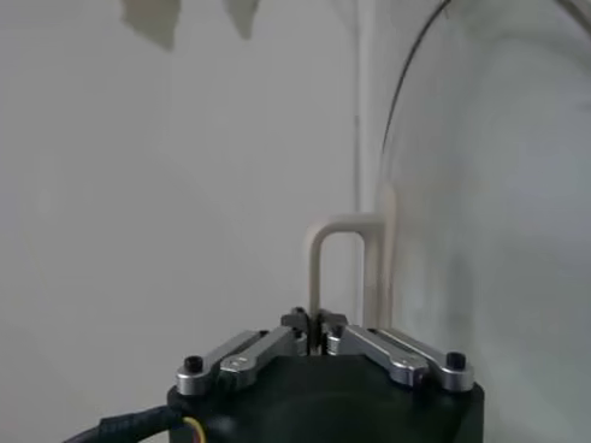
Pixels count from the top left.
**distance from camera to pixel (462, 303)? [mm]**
225 millimetres.

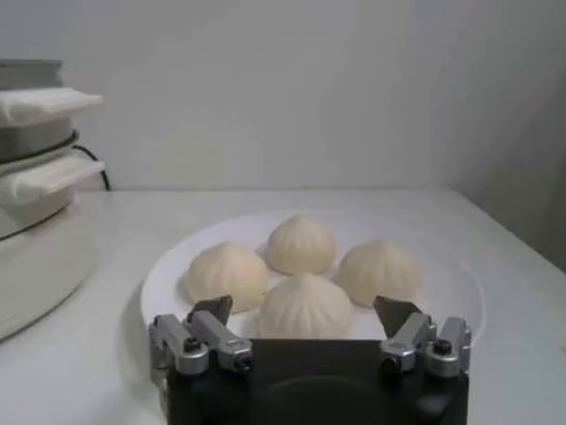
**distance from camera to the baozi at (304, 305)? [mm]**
288 millimetres.

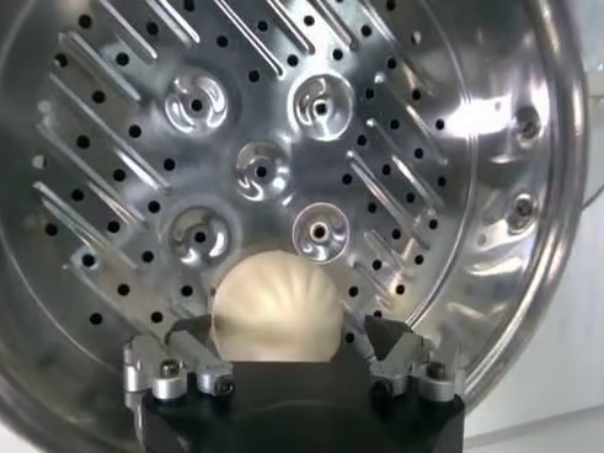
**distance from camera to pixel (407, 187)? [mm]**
265 millimetres.

